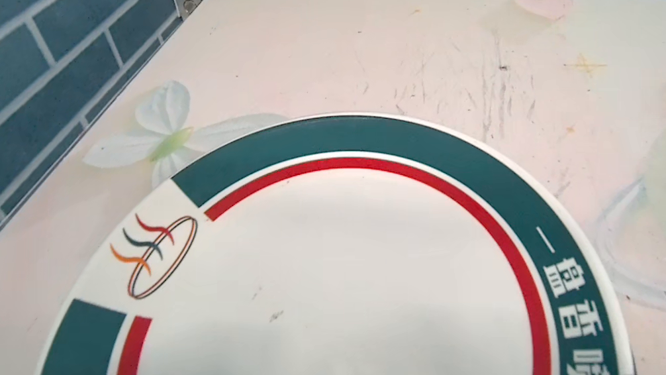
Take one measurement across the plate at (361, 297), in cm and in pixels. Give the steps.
Physical size ≈ 18.0 cm
Opposite edges: (65, 305), (619, 312)
Size in pixels = sqrt((619 - 65)^2 + (312 - 305)^2) = 554 px
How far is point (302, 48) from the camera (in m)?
0.344
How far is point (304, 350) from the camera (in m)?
0.151
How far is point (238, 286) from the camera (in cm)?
16.5
